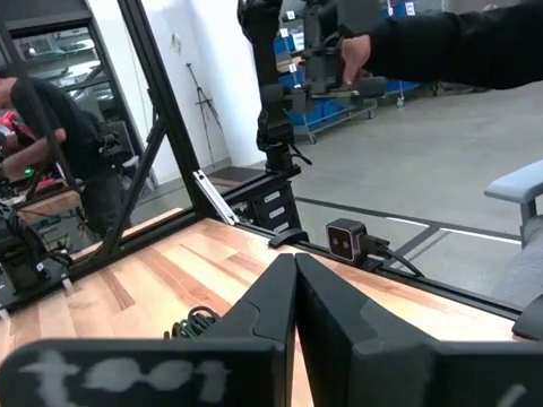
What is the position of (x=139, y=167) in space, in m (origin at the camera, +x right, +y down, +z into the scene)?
(-0.272, -0.073, 0.747)

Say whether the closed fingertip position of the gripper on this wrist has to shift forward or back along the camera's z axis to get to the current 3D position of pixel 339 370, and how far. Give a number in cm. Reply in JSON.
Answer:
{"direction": "back", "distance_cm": 4.5}

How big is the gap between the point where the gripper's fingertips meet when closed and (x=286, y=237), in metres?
0.482

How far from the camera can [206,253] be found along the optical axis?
63.7 cm

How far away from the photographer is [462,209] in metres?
2.090

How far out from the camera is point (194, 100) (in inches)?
160.74

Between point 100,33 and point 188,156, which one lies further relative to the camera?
point 100,33

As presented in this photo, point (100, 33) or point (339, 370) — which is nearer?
point (339, 370)

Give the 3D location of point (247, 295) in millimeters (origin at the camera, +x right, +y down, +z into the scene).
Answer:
(-5, 19, 77)

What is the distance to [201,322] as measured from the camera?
40.3cm

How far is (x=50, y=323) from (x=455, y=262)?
1627 mm

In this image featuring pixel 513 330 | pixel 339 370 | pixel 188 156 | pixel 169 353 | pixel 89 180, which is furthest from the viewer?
pixel 89 180

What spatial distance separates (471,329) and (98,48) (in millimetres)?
4700

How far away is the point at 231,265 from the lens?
1.882ft

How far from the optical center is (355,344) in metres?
0.058

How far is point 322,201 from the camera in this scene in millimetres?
2774

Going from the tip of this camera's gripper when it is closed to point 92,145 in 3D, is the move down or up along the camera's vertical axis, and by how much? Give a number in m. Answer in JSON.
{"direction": "up", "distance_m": 0.309}

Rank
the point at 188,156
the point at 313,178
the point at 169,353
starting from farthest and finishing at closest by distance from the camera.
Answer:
the point at 313,178 > the point at 188,156 > the point at 169,353

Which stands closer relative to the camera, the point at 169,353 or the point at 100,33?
the point at 169,353

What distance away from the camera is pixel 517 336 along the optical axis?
30.6 cm

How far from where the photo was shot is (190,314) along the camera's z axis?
42.3 cm

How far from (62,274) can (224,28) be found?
360.5 centimetres

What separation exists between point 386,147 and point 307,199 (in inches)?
49.22

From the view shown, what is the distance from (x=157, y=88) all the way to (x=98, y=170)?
50.26 inches

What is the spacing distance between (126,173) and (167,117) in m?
1.289

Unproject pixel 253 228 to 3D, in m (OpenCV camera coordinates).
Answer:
(-0.033, 0.048, 0.685)

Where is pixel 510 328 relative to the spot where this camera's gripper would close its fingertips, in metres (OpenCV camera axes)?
(0.198, 0.087, 0.206)
